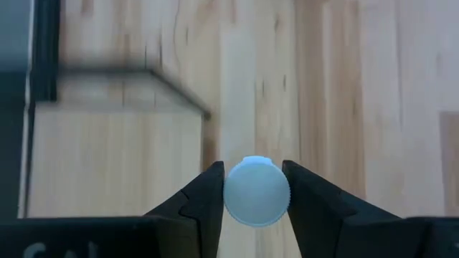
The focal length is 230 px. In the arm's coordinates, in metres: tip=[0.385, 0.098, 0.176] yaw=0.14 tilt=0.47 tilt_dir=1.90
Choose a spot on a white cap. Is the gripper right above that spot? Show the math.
White cap: at (255, 188)
Where the gripper would land: (253, 171)
Gap right in the picture ~ 0.001 m
Gap up in the picture ~ -0.005 m
Picture right, in the arm's axes = (cos(yaw), sin(yaw)) = (cos(0.14), sin(0.14)) = (0.990, 0.140)
Picture up, in the arm's axes = (-sin(yaw), cos(yaw)) = (-0.140, 0.990)
Move = gap right * picture right + gap up * picture up = 0.001 * (0.990, 0.140) + (-0.005) * (-0.140, 0.990) = (0.002, -0.005) m
Goal = tip + move = (0.385, 0.098) + (0.002, -0.005) = (0.387, 0.093) m
Length of the move = sqrt(0.002**2 + (-0.005)**2) = 0.005 m
Lined up (within 0.02 m)? 0.005 < 0.02, so yes
